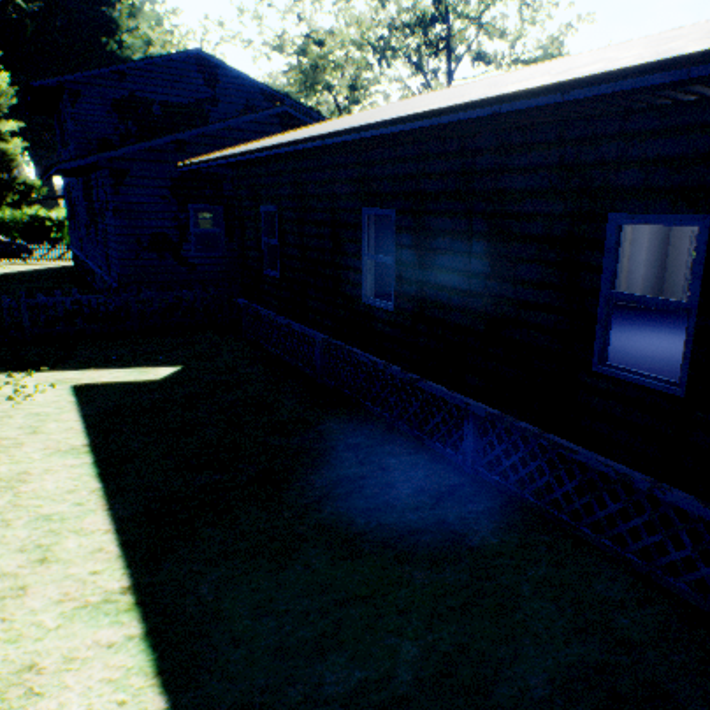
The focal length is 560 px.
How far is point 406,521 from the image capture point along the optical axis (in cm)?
659

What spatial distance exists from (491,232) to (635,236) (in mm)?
11191

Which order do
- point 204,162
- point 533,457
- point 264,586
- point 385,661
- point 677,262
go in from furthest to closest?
point 677,262 > point 204,162 > point 533,457 > point 264,586 > point 385,661

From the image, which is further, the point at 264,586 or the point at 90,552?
the point at 90,552

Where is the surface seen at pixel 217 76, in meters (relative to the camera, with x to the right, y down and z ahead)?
(-6.09, -12.86, 27.23)

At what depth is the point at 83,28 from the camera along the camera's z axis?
67.3 metres

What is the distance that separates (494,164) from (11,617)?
261 inches

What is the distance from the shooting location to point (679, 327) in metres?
12.7

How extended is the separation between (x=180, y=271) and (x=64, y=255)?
71.4 feet

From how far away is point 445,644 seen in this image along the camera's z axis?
4670 millimetres

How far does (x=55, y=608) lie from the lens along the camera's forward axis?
5.44 metres

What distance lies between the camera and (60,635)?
201 inches

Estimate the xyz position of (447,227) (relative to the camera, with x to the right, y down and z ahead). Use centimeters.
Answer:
(130, -173, 753)

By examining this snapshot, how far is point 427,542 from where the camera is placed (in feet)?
20.2

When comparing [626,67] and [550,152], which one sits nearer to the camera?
[626,67]

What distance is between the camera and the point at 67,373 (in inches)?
510

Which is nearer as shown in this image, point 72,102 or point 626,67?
point 626,67

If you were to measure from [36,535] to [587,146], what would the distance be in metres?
7.15

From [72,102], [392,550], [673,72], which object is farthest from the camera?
[72,102]

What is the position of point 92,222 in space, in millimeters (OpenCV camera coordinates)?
(-9645, -5005, 22889)

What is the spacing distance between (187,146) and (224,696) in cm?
1666

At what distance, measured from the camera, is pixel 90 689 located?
4.51m

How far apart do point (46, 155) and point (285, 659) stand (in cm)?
8985
